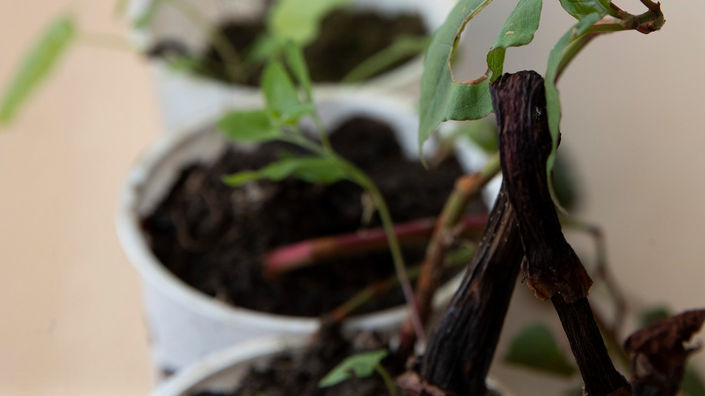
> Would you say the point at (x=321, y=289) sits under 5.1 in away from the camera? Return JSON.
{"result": false}
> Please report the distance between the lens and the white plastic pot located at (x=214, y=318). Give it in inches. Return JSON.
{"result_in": 9.9}
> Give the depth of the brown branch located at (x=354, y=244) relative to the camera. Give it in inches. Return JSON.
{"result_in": 10.0}
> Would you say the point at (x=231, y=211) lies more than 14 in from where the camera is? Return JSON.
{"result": false}
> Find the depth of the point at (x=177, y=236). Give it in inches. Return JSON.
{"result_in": 11.0}
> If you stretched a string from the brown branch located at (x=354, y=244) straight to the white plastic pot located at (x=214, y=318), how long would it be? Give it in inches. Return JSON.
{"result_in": 1.2}
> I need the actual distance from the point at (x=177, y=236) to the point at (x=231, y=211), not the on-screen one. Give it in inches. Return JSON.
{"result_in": 0.5}
